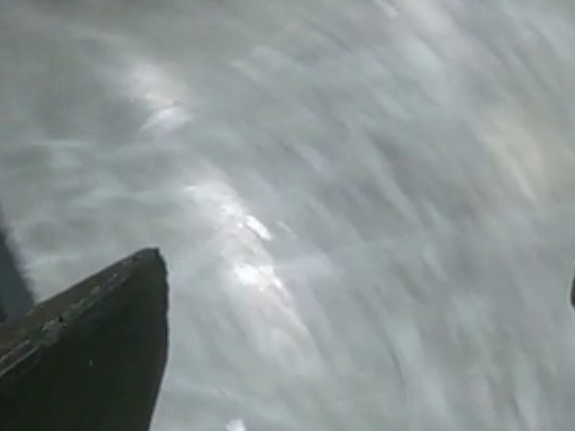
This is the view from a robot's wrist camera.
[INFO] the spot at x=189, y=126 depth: 48.0 centimeters.
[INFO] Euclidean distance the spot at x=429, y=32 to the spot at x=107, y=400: 35.6 centimeters.
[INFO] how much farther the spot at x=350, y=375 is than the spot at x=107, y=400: 30.2 centimeters.
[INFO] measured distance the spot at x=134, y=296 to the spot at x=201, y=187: 33.9 centimeters.
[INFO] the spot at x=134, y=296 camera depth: 13.4 centimeters.
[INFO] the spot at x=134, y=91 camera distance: 49.5 centimeters.
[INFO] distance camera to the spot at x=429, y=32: 44.1 centimeters.
